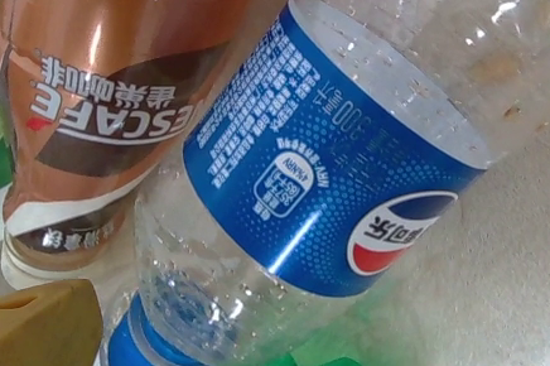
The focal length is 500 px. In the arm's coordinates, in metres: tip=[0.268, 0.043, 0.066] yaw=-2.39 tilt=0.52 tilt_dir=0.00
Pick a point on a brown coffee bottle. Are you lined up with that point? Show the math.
Brown coffee bottle: pixel (130, 40)
Spot straight below the gripper: (365, 285)
Gap right in the picture ≈ -0.053 m
Gap up in the picture ≈ 0.051 m
Picture right, in the arm's axes = (cos(yaw), sin(yaw)) = (cos(-2.39), sin(-2.39)) = (-0.731, -0.683)
Picture up, in the arm's axes = (-sin(yaw), cos(yaw)) = (0.683, -0.731)
Move = gap right * picture right + gap up * picture up = -0.053 * (-0.731, -0.683) + 0.051 * (0.683, -0.731) = (0.074, -0.001) m
Target = tip + move = (0.268, 0.043) + (0.074, -0.001) = (0.342, 0.042) m
Length of the move = sqrt(0.074^2 + (-0.001)^2) = 0.074 m
Lined up (within 0.02 m)? 0.074 >= 0.02, so no
